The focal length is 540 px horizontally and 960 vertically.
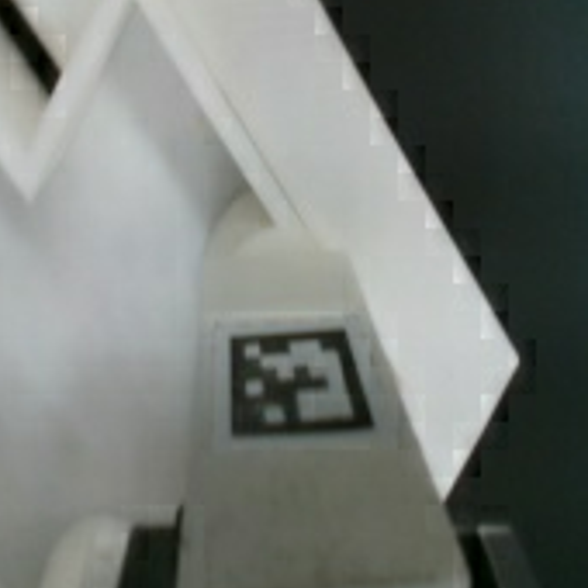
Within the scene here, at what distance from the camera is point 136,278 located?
0.450 feet

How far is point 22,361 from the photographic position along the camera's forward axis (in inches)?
5.36

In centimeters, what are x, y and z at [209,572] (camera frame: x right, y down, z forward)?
(-0.9, 1.7, 6.1)

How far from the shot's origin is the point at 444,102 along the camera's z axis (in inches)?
5.68

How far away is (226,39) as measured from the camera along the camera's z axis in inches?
4.16

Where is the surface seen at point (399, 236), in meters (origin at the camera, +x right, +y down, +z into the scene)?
(0.023, -0.007, 0.118)

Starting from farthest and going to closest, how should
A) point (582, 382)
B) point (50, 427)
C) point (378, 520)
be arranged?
point (582, 382)
point (50, 427)
point (378, 520)

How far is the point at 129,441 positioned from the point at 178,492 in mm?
16

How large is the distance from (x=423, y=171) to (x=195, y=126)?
2.38 inches

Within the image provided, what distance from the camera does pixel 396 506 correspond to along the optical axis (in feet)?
0.22

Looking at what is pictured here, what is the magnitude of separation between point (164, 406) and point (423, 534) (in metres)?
0.09

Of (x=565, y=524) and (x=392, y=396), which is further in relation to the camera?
(x=565, y=524)

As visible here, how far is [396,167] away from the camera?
11.5cm

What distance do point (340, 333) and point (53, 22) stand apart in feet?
0.23

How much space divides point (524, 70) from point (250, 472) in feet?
0.36

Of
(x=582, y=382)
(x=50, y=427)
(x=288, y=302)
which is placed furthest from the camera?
(x=582, y=382)

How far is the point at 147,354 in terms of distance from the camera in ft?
0.46

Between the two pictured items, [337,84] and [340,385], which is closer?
[340,385]

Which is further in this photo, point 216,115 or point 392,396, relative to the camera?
point 216,115

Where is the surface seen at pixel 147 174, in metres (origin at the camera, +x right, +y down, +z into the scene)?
(-0.036, -0.017, 0.133)

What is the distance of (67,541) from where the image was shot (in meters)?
0.14

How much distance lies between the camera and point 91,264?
0.14 metres
